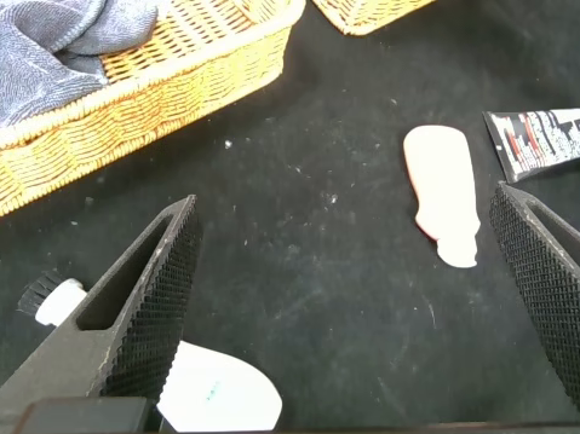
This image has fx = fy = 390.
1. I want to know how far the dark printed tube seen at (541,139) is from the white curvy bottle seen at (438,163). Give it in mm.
About 130 mm
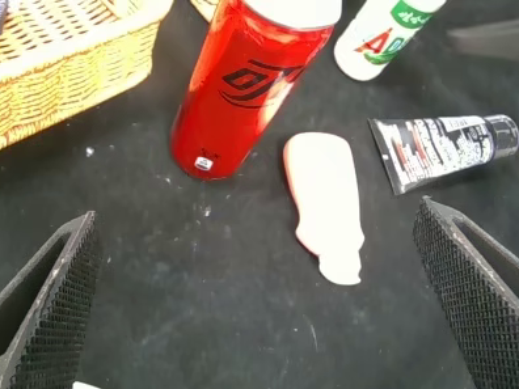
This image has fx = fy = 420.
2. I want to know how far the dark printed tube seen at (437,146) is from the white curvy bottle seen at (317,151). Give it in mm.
About 131 mm
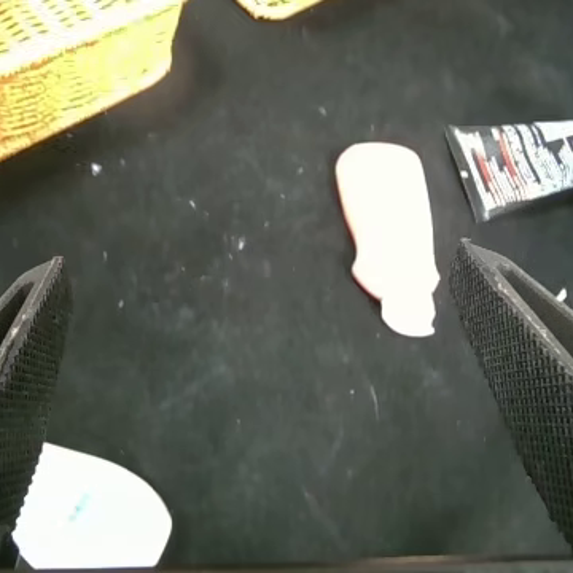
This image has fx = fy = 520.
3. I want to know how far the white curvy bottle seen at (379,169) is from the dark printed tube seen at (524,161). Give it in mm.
About 127 mm
